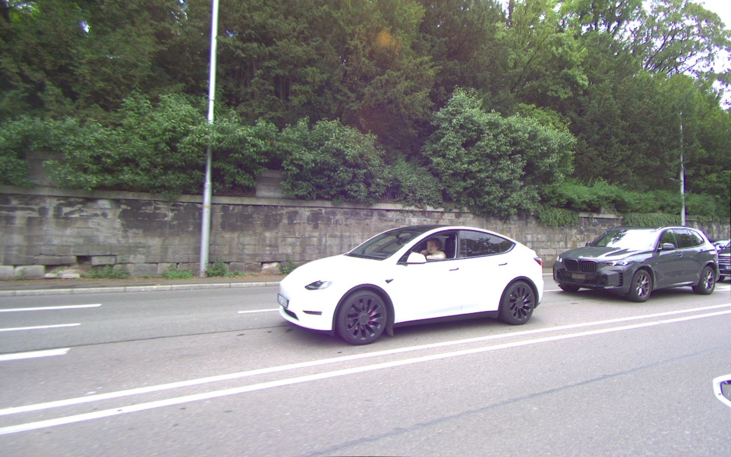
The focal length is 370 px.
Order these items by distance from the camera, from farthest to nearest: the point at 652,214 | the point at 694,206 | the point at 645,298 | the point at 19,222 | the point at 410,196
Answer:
the point at 694,206, the point at 652,214, the point at 410,196, the point at 19,222, the point at 645,298

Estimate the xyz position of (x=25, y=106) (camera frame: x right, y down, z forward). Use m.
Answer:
(-9.05, -3.16, 9.89)

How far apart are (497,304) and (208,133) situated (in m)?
8.52

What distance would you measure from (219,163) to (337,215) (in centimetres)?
402

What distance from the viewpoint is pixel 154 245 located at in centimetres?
1030

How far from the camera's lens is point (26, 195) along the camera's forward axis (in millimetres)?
9183

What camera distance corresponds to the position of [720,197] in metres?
24.5

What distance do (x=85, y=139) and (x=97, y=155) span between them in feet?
2.79

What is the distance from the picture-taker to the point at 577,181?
19.8 m

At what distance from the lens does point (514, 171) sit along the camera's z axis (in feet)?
49.1

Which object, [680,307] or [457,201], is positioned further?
[457,201]

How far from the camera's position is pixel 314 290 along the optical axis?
4812mm

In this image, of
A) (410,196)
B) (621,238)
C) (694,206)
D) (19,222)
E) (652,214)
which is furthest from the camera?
(694,206)

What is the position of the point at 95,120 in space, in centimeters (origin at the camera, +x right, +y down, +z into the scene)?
(-730, -284, 1003)

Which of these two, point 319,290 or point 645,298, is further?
point 645,298

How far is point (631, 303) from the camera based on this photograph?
7988 mm

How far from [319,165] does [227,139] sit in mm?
2820

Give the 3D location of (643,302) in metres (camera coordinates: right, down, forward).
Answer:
(6.02, 1.50, 8.21)

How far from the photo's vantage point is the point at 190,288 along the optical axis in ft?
29.7

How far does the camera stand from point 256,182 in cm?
1157

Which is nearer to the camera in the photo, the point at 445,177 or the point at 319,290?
the point at 319,290

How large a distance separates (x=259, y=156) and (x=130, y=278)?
460cm

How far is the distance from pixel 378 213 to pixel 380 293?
8.24 meters
